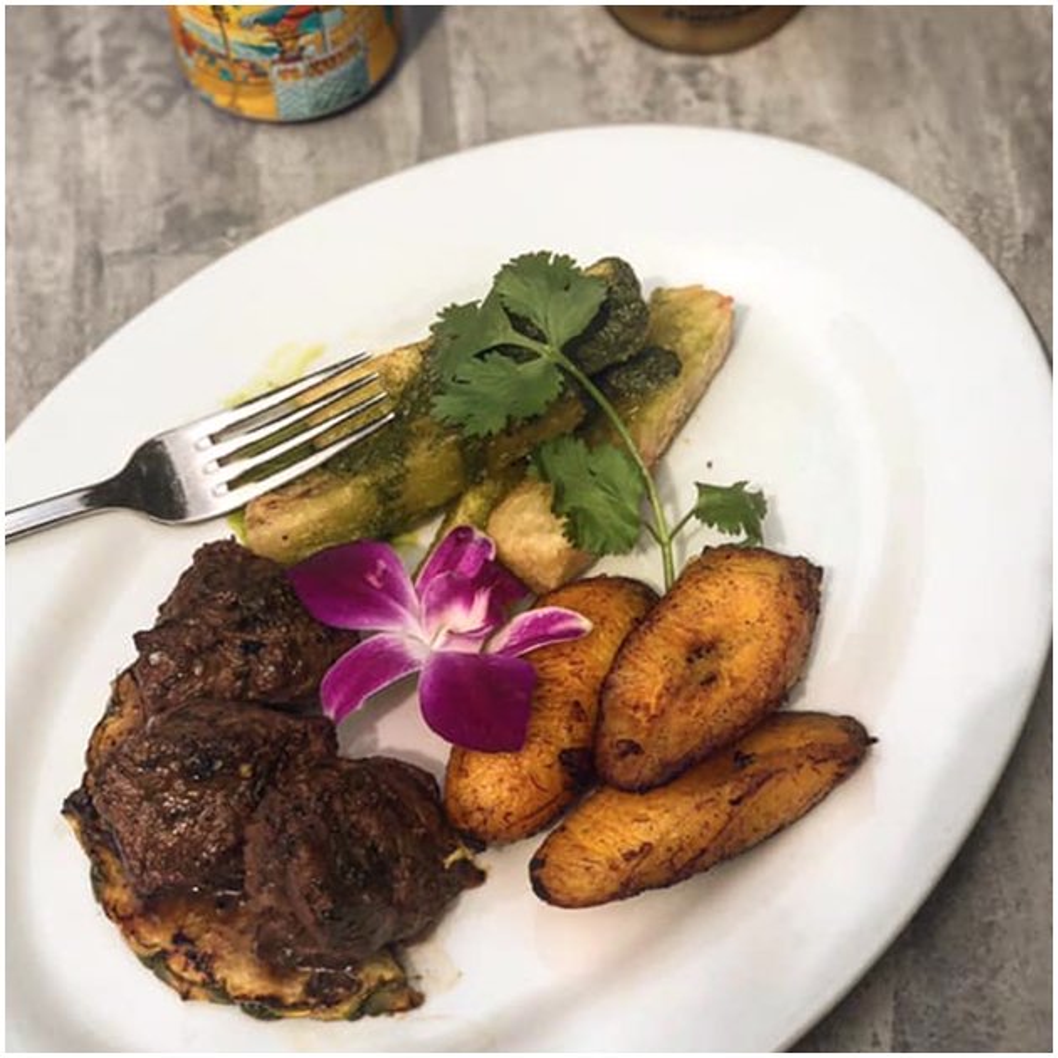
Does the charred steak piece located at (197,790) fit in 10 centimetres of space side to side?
Yes.
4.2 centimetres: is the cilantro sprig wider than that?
Yes.
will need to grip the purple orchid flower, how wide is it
Around 7.2 centimetres.
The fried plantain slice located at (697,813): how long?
Around 9.1 centimetres.
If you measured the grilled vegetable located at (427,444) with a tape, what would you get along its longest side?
Around 13.0 centimetres.
